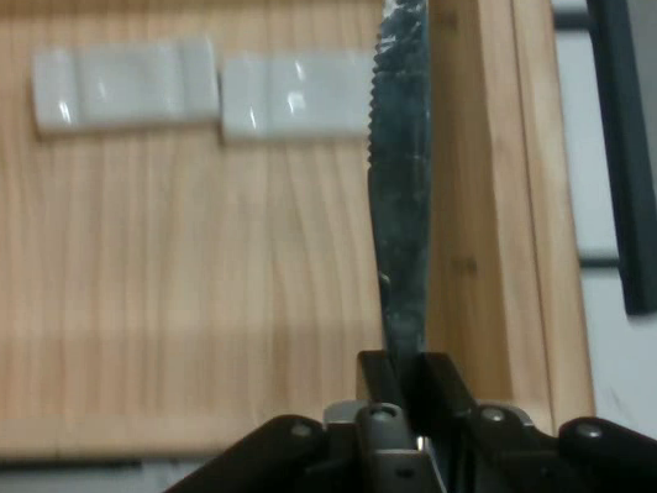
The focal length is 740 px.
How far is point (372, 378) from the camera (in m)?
0.16
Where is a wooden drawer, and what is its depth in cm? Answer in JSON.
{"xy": [152, 292], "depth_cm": 42.4}
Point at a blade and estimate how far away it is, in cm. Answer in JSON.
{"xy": [399, 174], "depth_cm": 17.8}
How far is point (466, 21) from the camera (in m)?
0.38
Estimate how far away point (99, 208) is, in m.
0.44
